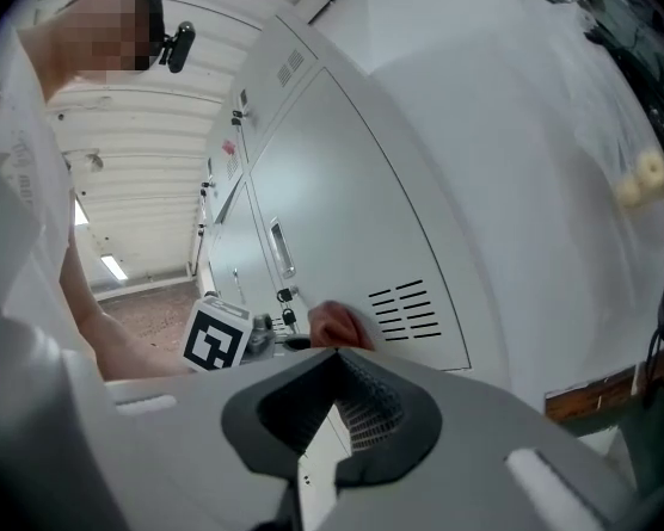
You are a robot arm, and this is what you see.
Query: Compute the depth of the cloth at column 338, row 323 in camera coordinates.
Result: Depth: 19.6 cm.
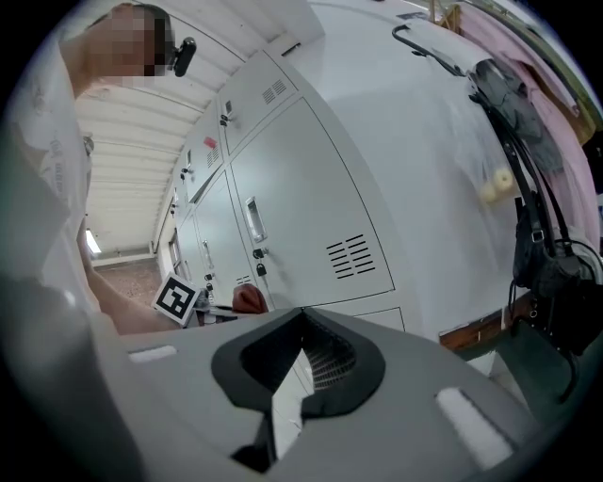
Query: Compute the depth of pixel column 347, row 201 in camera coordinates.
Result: Depth: 21.7 cm.
